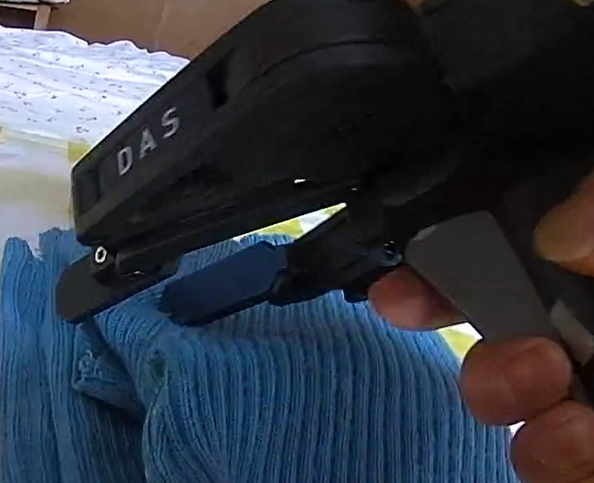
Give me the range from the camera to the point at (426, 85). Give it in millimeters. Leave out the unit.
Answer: 110
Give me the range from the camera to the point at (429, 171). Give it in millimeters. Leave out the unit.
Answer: 129
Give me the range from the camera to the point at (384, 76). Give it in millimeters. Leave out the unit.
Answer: 106
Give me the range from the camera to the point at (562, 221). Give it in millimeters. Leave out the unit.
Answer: 106
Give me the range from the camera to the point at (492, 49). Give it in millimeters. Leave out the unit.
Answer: 104
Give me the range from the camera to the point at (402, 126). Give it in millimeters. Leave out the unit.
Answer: 120
